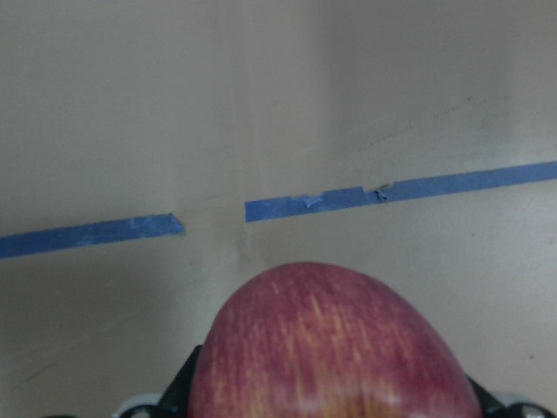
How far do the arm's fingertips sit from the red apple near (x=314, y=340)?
50 millimeters
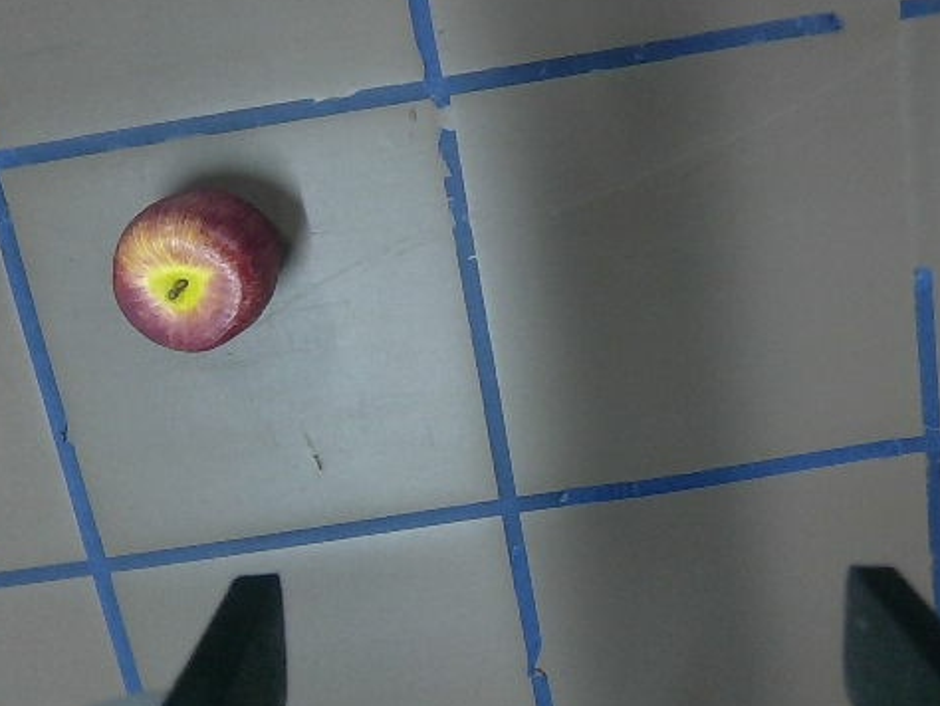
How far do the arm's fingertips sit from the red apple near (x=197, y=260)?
308 millimeters
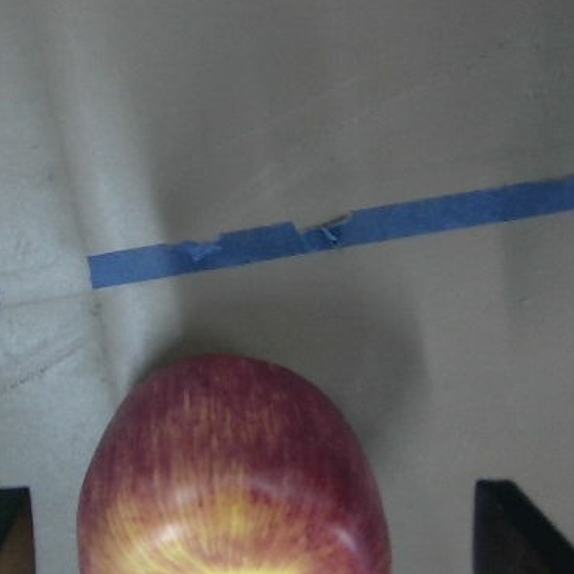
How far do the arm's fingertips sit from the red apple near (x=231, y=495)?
8 millimeters
